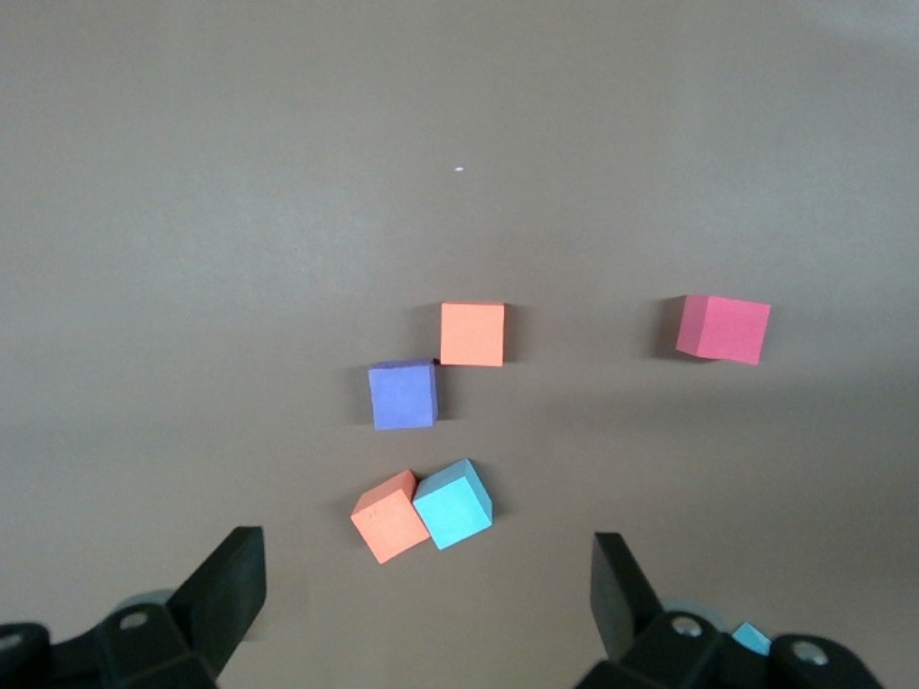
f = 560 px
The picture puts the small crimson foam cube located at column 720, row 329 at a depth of 21 inches.
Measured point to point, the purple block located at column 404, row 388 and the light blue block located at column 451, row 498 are 5 inches apart.
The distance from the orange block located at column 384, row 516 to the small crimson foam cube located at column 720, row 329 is 15 inches.
